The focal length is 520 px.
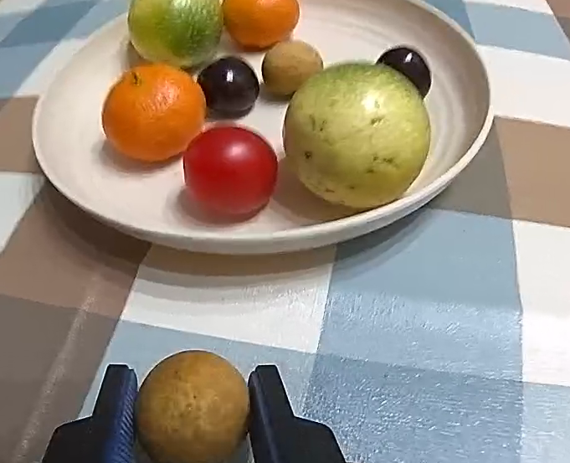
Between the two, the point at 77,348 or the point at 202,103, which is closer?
the point at 77,348

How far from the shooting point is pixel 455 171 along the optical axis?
0.165m

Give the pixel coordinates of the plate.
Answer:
(458, 108)

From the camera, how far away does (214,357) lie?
12.3 cm

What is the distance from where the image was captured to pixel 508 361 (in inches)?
5.93

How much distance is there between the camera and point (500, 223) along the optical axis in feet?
0.613

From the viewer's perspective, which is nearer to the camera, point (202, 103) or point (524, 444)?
point (524, 444)

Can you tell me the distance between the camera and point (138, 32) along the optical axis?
0.234 meters

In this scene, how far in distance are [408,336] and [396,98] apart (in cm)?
7.5

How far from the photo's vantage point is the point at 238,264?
0.181 metres

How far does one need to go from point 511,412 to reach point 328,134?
0.335 ft

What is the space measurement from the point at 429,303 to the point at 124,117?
0.441 ft

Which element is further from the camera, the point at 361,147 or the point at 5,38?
the point at 5,38

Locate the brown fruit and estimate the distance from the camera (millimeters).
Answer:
[192,408], 110 millimeters

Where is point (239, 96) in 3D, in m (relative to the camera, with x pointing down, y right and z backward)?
(-0.059, -0.018, -0.218)

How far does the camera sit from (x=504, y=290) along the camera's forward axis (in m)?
0.168

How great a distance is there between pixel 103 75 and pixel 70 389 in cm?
16.8

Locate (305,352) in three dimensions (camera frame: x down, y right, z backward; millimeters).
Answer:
(37, 7, -157)

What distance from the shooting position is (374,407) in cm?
14.4
